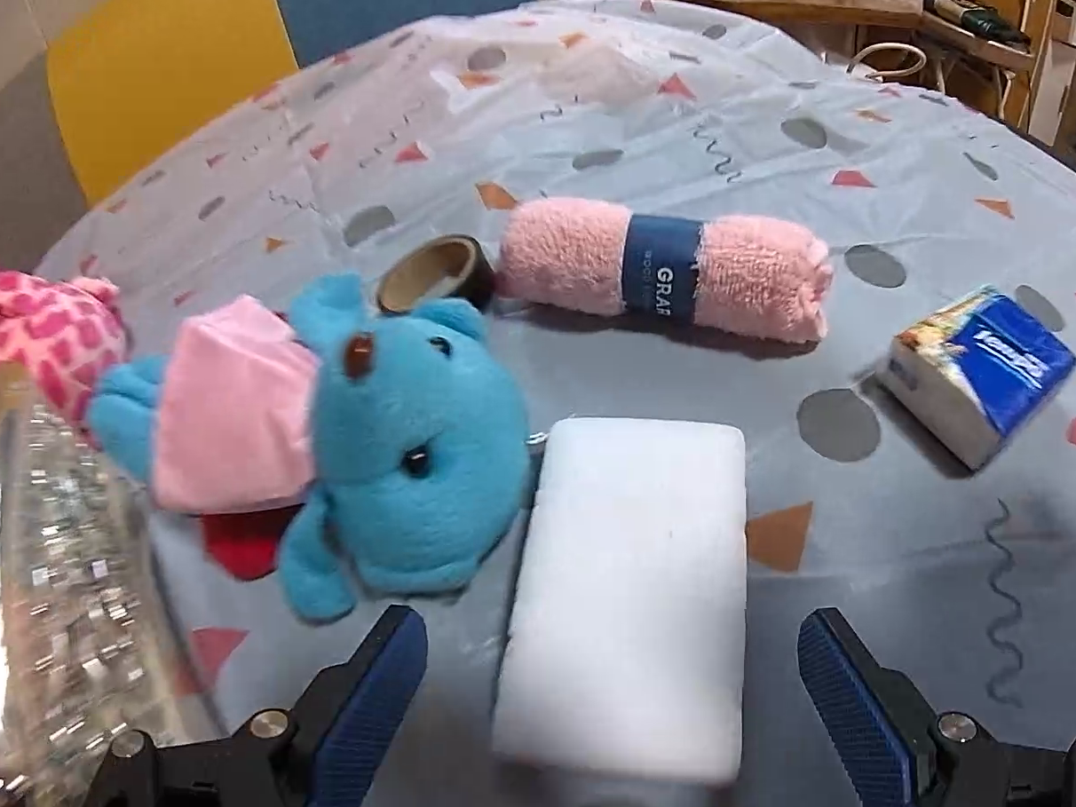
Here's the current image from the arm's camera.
How wide does the hand have to open to take the white sponge block? Measure in mm. Use a full sentence.
=> The white sponge block is approximately 57 mm in width.
Say the depth of the blue tissue pack. Measure in mm. Use a full sentence.
=> The camera's distance to the blue tissue pack comes out to 145 mm.
From the camera's point of view, is the blue plush toy or the rolled pink towel farther away? Use a full sentence.
=> Out of the rolled pink towel and the blue plush toy, the one further from the camera is the rolled pink towel.
So how far is the blue tissue pack at (980, 371) from the tape roll at (434, 273)? Measure in mm. Use a full sentence.
=> A string stretched from the blue tissue pack to the tape roll would measure 211 mm.
